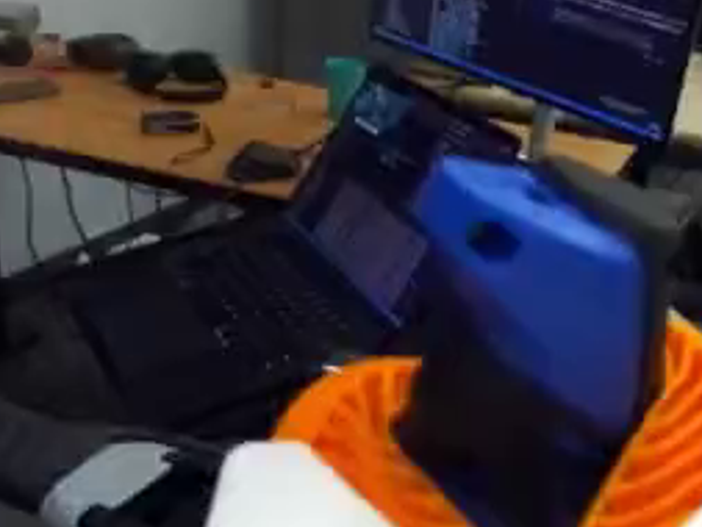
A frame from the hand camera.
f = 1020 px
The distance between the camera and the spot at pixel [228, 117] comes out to 192 cm.
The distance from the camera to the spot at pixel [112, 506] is 40 cm.
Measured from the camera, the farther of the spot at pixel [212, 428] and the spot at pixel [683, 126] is the spot at pixel [683, 126].
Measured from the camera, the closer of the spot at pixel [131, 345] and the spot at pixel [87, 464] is the spot at pixel [87, 464].
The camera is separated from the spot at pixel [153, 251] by 112 cm.
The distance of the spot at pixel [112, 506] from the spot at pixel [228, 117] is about 157 cm.
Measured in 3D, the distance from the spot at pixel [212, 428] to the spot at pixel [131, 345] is 16 cm.
